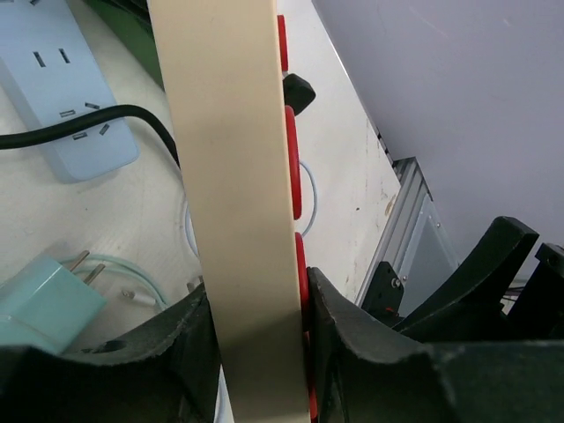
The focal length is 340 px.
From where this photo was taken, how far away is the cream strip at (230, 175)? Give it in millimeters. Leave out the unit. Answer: 86
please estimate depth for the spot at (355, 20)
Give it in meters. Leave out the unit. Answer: 0.449
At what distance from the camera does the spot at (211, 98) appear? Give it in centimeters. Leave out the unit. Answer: 7.9
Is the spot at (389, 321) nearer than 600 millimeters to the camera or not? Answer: yes
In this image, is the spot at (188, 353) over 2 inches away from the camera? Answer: yes
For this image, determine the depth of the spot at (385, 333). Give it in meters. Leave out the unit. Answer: 0.079
